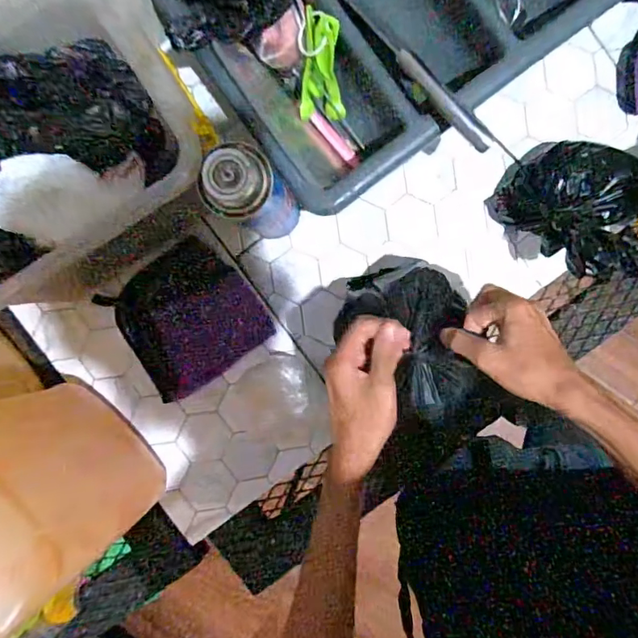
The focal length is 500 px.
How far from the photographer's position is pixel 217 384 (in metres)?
0.624

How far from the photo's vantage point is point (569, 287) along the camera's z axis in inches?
22.84

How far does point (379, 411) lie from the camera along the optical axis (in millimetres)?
413

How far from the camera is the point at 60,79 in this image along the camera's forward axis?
458 mm

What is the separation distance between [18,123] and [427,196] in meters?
0.406

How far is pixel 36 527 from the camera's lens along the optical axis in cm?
41.2

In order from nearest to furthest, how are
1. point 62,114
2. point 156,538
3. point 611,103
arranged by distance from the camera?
point 62,114
point 611,103
point 156,538

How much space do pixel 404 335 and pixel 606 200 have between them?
28.1 centimetres

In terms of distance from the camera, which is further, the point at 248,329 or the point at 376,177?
the point at 248,329

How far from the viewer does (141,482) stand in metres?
0.578

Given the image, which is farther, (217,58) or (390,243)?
(390,243)

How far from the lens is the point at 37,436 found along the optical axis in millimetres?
447

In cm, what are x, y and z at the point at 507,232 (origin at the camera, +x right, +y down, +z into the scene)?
(22.6, -10.2, 57.5)

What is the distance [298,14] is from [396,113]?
144 mm

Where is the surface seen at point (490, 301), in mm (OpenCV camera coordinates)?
(155, -15, 433)

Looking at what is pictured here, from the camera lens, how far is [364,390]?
412mm

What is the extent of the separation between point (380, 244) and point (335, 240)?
0.055m

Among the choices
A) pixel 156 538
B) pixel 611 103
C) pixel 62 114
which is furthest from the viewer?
pixel 156 538

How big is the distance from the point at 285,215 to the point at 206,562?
1.476 ft

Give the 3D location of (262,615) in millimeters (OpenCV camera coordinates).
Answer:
(-69, 376, 639)

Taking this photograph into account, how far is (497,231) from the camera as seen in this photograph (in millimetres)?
578

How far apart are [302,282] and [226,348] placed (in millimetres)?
122

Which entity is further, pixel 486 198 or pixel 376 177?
pixel 486 198
